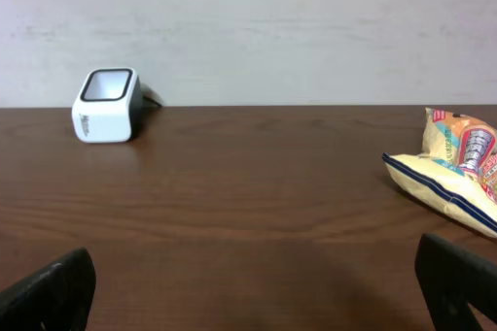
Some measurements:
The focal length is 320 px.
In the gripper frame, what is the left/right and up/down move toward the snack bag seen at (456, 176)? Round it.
Right by 8 inches; down by 3 inches.
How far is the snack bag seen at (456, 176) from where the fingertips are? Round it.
Roughly 12 inches.
